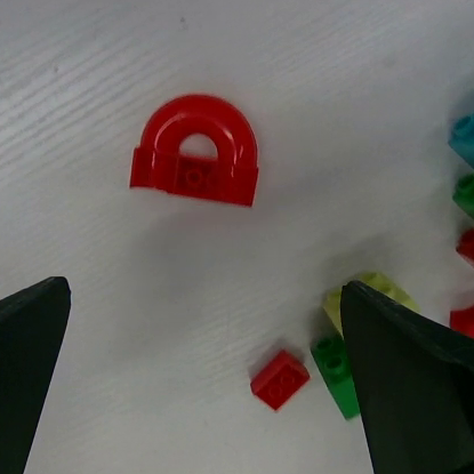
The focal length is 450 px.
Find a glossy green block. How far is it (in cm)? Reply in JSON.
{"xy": [330, 356], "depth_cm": 19.5}
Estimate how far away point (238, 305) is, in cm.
20.4
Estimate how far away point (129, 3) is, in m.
0.17
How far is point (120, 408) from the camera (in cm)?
21.6
